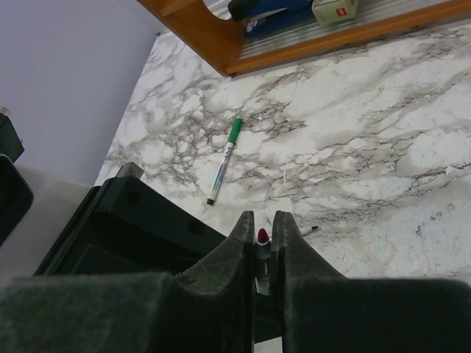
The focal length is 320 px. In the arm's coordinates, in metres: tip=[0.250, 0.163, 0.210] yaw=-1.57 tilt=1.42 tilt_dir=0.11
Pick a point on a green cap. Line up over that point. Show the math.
Green cap: pixel (236, 126)
Where the gripper would land: (396, 283)
Gap right in the image ≈ -0.196 m
Gap up in the image ≈ 0.256 m
Image right, in the arm's axes = (cos(yaw), sin(yaw)) = (cos(-1.57), sin(-1.57)) = (0.001, -1.000)
Image up, in the arm's axes = (-sin(yaw), cos(yaw)) = (1.000, 0.001)
Move = gap right · image right + gap up · image up = -0.196 · (0.001, -1.000) + 0.256 · (1.000, 0.001) = (0.256, 0.196) m
New position = tip + move = (0.250, 0.163) + (0.256, 0.196) = (0.506, 0.359) m
Distance to move = √(0.256² + 0.196²) = 0.322 m
Lined up before moving (within 0.02 m)? 0.322 ≥ 0.02, so no
